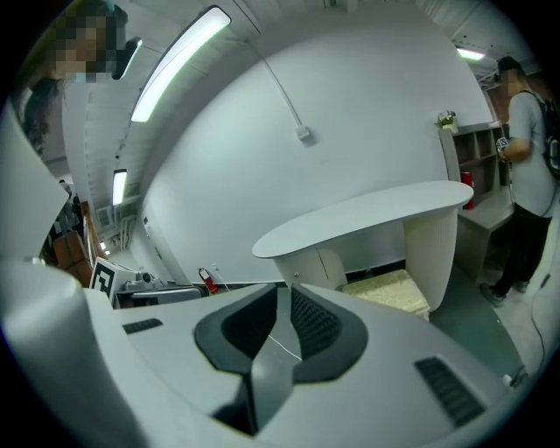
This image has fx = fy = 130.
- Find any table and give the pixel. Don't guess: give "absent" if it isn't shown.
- (368, 219)
